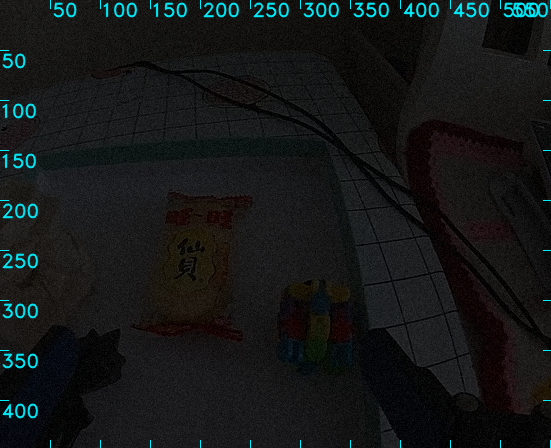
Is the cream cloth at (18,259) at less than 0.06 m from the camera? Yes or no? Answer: No.
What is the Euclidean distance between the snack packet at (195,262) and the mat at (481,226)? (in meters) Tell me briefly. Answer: About 0.232 m, straight-line.
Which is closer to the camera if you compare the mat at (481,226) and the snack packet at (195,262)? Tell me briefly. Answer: The snack packet is in front.
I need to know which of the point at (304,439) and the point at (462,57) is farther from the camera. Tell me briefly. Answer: That's the point at (462,57).
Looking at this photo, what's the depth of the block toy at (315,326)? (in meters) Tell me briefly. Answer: Depth: 0.147 m.
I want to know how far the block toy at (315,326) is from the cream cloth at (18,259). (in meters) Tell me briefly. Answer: About 0.155 m.
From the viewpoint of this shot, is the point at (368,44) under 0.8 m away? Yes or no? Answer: Yes.
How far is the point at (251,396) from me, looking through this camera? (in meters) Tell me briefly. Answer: Roughly 0.157 m from the viewpoint.
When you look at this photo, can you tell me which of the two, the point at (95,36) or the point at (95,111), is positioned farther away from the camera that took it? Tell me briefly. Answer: Looks like the point at (95,36).
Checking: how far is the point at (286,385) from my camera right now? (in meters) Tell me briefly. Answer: Somewhere near 0.162 m.
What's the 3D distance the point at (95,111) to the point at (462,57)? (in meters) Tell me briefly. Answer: Roughly 0.352 m.
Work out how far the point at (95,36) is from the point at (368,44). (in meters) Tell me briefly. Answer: That's roughly 0.394 m.
